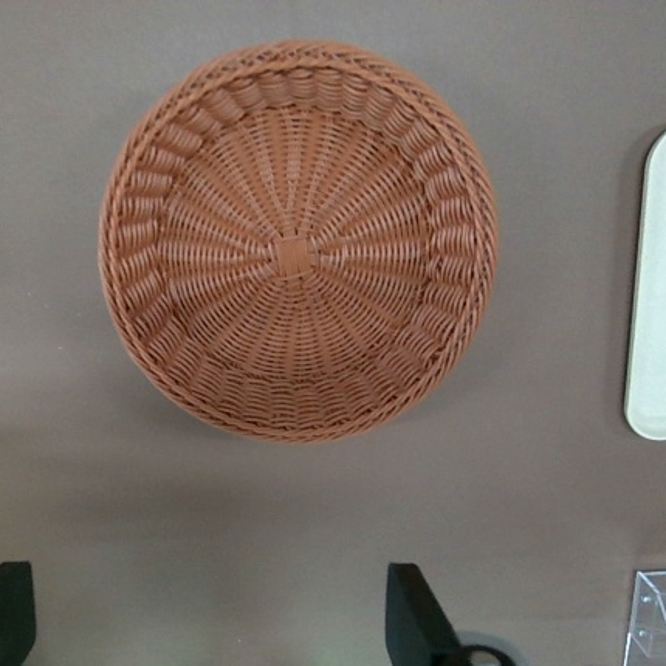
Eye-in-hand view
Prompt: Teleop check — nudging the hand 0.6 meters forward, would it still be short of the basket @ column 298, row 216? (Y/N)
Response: N.

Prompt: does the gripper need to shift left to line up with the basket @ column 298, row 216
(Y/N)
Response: N.

